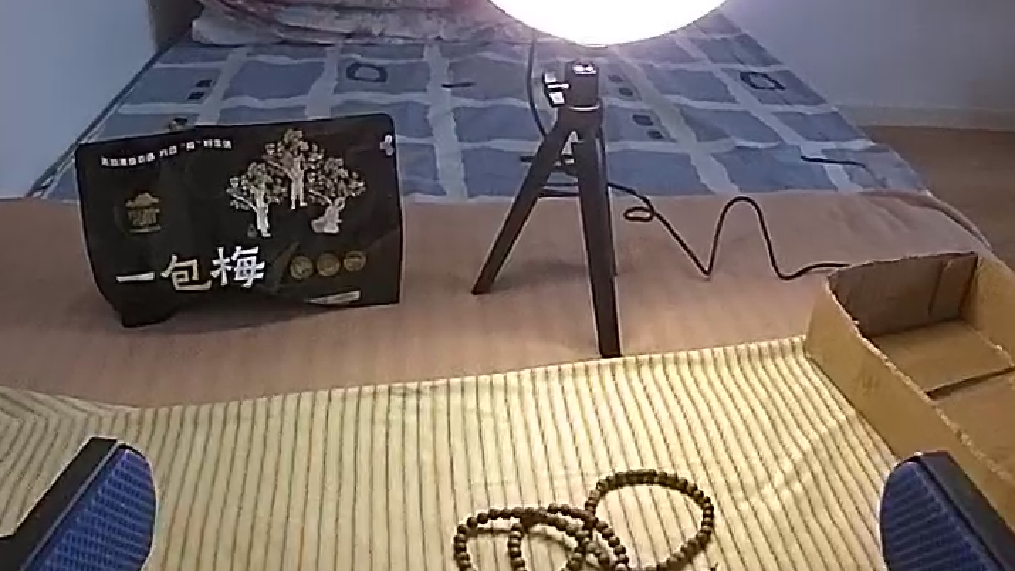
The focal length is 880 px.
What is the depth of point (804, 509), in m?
0.466
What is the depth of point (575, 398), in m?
0.560
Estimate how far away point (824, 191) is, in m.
0.904
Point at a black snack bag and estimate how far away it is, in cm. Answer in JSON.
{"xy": [257, 208], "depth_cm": 60.7}
